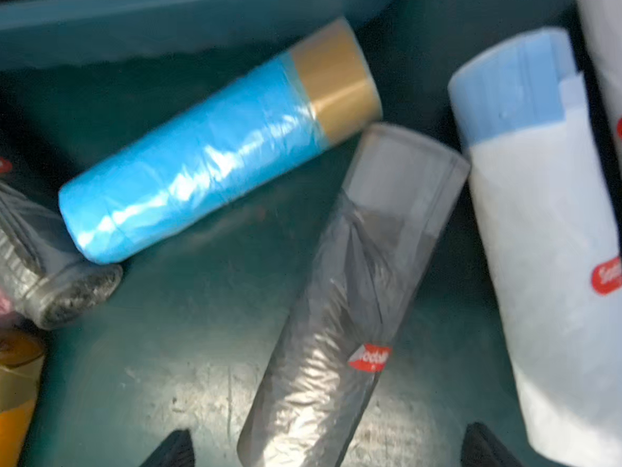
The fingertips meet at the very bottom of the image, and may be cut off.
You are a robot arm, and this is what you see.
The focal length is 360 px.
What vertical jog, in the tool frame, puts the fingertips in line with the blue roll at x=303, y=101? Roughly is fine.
8 centimetres up

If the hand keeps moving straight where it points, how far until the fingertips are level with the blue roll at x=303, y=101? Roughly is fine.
10 centimetres

